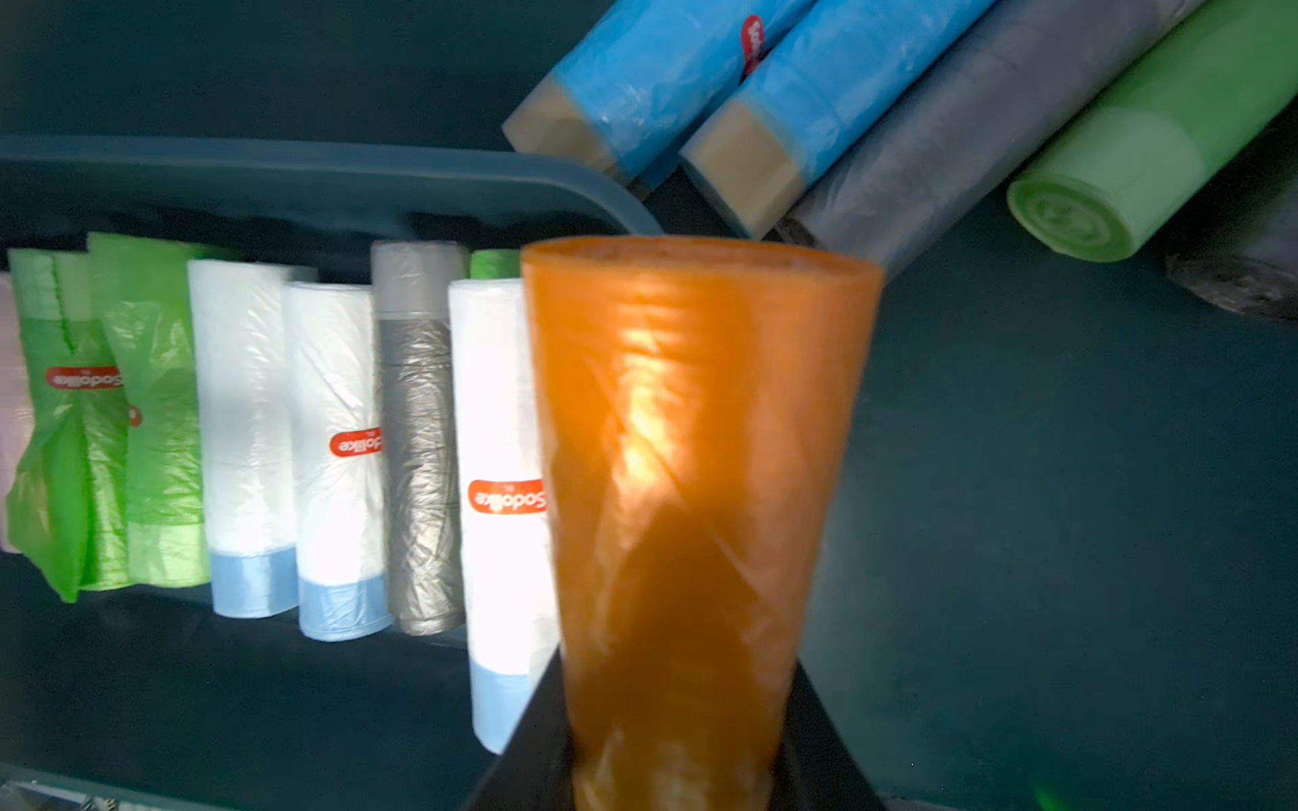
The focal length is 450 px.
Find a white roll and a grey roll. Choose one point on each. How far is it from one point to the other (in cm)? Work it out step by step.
White roll: pixel (326, 311), depth ≈ 18.3 cm
Grey roll: pixel (416, 268), depth ≈ 17.9 cm
Offset across the image ≈ 4.2 cm
Depth offset = 18.3 - 17.9 = 0.4 cm
Distance = sqrt(offset across the image^2 + depth offset^2) = sqrt(4.2^2 + 0.4^2) = 4.2 cm
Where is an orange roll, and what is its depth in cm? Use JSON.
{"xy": [700, 345], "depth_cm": 5.1}
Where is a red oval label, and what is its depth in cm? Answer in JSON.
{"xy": [493, 497], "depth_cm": 14.2}
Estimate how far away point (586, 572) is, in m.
0.063
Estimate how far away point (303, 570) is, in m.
0.199
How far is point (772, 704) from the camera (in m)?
0.065
